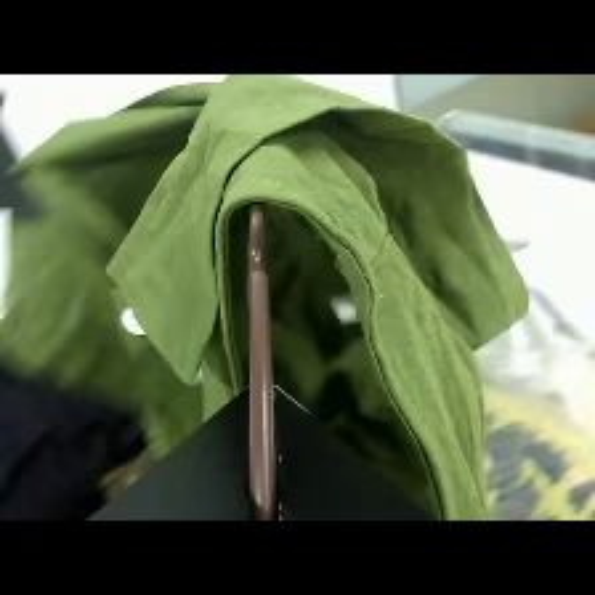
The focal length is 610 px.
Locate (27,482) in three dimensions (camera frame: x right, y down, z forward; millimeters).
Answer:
(-257, 170, 680)

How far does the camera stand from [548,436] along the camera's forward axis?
1.954 feet

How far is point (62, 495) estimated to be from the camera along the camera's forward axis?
0.689 m

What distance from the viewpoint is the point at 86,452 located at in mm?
725

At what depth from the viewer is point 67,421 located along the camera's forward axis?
731 mm

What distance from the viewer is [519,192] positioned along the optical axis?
38.21 inches

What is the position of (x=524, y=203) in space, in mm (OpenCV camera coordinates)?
(410, -196, 940)

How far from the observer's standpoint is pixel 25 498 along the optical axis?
2.226 ft

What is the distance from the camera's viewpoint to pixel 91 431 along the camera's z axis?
0.744 metres

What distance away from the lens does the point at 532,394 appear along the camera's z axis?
2.084ft

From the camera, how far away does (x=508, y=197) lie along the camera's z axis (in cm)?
96.5

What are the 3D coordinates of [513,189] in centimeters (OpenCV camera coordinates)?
(41.2, -22.6, 98.2)
